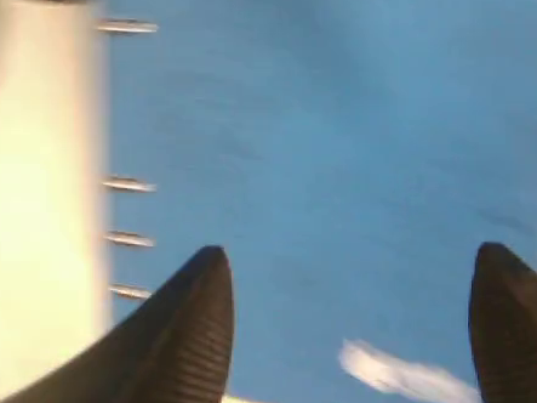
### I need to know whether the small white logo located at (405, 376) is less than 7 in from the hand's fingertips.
yes

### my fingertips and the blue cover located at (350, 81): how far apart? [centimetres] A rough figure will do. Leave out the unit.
7

